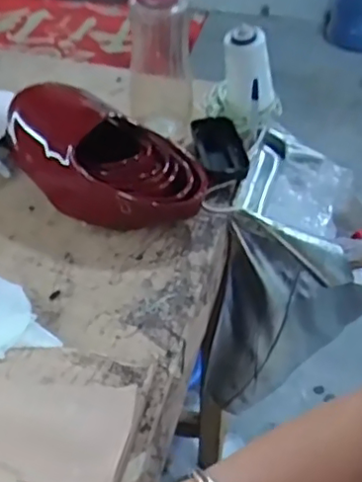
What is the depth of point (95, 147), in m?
0.626
